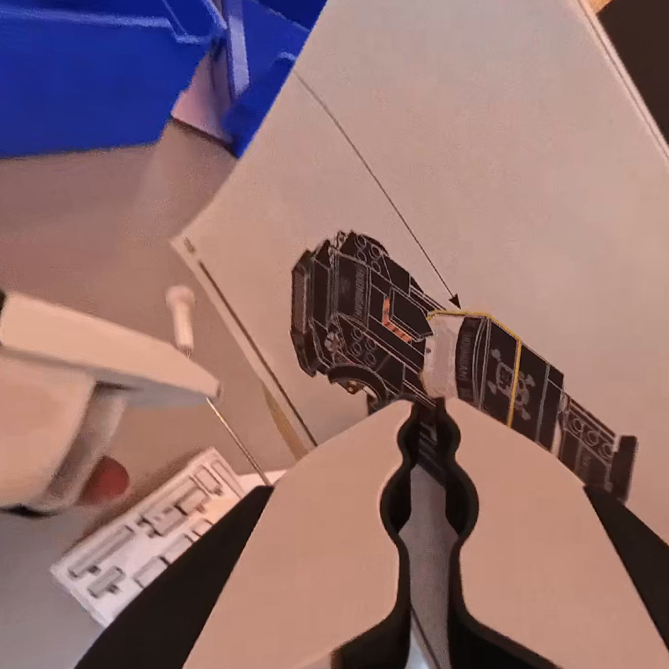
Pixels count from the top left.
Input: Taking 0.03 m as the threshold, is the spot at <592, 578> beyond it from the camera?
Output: yes
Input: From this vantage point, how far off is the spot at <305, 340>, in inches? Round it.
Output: 6 in
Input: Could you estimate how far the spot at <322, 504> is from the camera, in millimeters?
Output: 89 mm
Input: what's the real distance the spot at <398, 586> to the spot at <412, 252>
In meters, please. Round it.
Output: 0.09 m
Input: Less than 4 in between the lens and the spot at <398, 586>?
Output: yes
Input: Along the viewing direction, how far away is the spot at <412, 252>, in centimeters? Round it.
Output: 13 cm
